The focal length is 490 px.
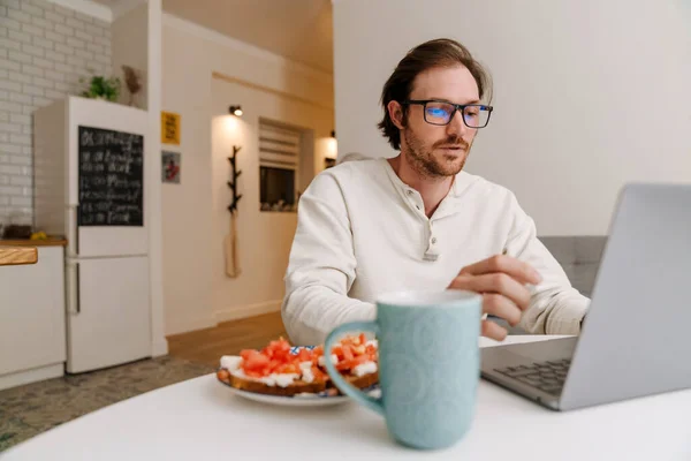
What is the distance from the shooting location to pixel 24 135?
11.5 ft

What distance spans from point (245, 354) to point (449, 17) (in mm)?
2885

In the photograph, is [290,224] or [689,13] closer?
[689,13]

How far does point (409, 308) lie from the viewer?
0.38 meters

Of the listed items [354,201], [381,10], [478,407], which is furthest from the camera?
[381,10]

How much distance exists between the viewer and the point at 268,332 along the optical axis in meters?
4.43

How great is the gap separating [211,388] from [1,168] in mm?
3611

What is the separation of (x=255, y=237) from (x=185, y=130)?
139cm

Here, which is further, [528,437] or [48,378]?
[48,378]

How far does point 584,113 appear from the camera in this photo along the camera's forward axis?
248 cm

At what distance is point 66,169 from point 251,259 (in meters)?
2.41

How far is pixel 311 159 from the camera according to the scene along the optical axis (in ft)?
19.7

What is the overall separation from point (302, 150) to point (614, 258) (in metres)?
5.83

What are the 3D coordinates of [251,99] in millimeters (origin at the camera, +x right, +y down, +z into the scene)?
(-1022, -1424, 5285)

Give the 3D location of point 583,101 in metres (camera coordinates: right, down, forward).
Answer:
(1.21, -0.66, 2.48)

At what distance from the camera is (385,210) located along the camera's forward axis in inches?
48.1

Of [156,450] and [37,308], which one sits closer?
[156,450]

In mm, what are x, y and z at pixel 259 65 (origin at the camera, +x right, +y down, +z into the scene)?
(-928, -1788, 5250)

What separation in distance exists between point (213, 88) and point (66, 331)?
2760 mm

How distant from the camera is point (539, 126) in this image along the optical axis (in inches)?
103

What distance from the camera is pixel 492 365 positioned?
63cm

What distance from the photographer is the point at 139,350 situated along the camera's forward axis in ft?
11.5

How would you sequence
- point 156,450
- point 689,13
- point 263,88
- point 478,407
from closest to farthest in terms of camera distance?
point 156,450 → point 478,407 → point 689,13 → point 263,88
